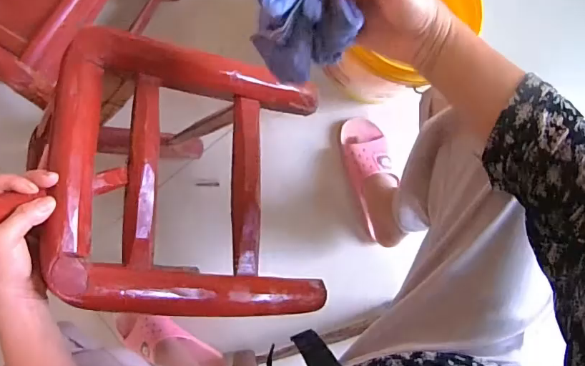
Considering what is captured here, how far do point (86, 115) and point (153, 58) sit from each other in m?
0.10

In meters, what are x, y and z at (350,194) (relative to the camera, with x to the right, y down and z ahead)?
(0.114, 0.024, 0.861)

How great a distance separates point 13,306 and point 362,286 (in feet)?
2.17

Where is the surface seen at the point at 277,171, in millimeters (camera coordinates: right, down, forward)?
(-30, -22, 860)

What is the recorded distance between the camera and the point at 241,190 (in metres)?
0.47

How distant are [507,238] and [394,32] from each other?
23.0cm

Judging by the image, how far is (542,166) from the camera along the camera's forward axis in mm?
306

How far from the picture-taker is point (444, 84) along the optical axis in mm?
354

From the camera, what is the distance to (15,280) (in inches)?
12.48

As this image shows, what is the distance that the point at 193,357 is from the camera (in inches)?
29.82

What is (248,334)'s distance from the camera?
2.691 feet

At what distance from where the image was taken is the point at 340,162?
867 millimetres

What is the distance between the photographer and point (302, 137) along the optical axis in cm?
85.9

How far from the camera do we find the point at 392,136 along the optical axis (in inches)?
33.53

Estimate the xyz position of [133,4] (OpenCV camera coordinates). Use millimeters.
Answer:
(-367, -424, 935)
